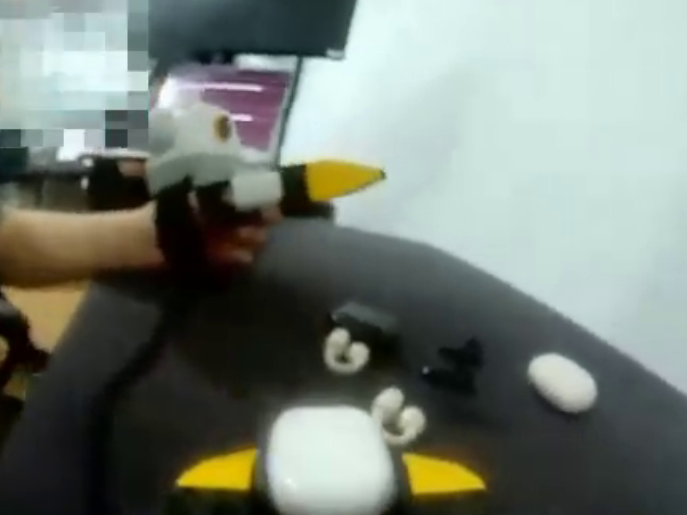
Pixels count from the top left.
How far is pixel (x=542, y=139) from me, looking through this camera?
about 59.8 centimeters
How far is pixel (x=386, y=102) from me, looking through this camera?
about 116.8 centimeters
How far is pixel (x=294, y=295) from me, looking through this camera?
about 30.0 centimeters
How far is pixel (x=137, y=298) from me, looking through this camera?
about 22.0 centimeters
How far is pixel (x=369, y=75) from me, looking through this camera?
about 128.9 centimeters
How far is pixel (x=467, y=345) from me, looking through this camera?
about 25.5 centimeters
